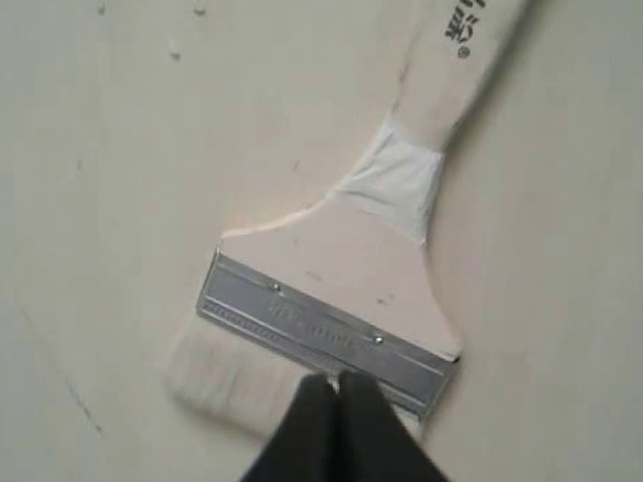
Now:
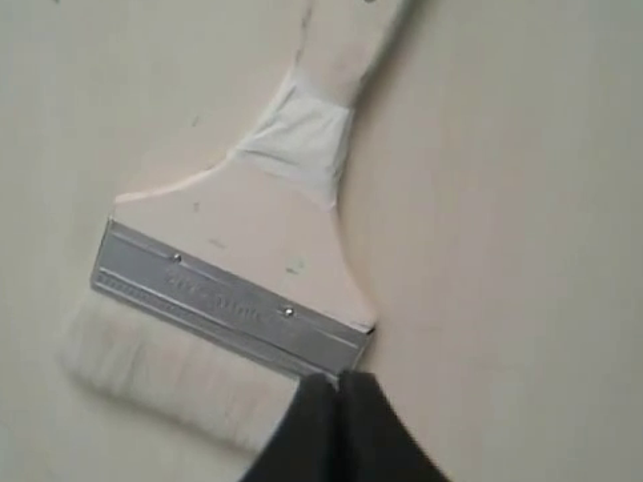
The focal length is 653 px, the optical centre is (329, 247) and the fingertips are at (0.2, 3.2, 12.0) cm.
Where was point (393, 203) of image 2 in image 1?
[479, 240]
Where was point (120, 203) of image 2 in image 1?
[227, 237]
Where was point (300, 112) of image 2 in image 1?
[395, 157]
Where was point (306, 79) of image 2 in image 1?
[402, 127]
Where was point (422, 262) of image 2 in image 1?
[507, 296]
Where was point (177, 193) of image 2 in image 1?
[279, 229]
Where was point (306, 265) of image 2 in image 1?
[396, 297]
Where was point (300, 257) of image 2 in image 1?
[390, 289]
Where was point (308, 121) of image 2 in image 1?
[403, 165]
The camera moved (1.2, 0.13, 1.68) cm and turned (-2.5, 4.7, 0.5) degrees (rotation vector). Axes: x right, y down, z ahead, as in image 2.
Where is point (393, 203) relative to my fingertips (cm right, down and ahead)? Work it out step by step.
Same point in image 1: (479, 240)
Lens distortion: small
Corrected for the turn = (479, 240) rotated by (2.5, -4.7, -0.5) degrees = (424, 211)
Parallax in x = 424 − 393 = 31 px
Pixels from centre = 424 − 329 = 95 px
Depth = (focal length × move right − pixels from centre × move ahead) ÷ parallax = (653 × 1.2 − 95 × 1.68) ÷ 31 = (783.6 − 159.6) ÷ 31 = 624 ÷ 31 = 20.1 cm
Right of the camera = (x − centre x) × depth ÷ focal length = (393 − 329) × 20.1 ÷ 653 = 2.0 cm
Down from the camera = (y − centre y) × depth ÷ focal length = (203 − 247) × 20.1 ÷ 653 = -1.4 cm
Offset = (right, down, depth) − fingertips = (2.0, -1.4, 20.1) − (0.2, 3.2, 12.0) = (1.8, -4.6, 8.1) cm
If I closed now, would that point be between the fingertips? no
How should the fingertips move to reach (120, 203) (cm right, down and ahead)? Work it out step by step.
Same point in image 1: (227, 237)
Lens distortion: small
Corrected for the turn = (227, 237) rotated by (2.5, -4.7, -0.5) degrees = (171, 209)
Parallax in x = 171 − 120 = 51 px
Pixels from centre = 171 − 329 = -158 px
Depth = (focal length × move right − pixels from centre × move ahead) ÷ parallax = (653 × 1.2 − (-158) × 1.68) ÷ 51 = (783.6 − (-265.44)) ÷ 51 = 1049.04 ÷ 51 = 20.6 cm
Right of the camera = (x − centre x) × depth ÷ focal length = (120 − 329) × 20.6 ÷ 653 = -6.6 cm
Down from the camera = (y − centre y) × depth ÷ focal length = (203 − 247) × 20.6 ÷ 653 = -1.4 cm
Offset = (right, down, depth) − fingertips = (-6.6, -1.4, 20.6) − (0.2, 3.2, 12.0) = (-6.8, -4.6, 8.6) cm
If I closed now, would that point be between the fingertips? no
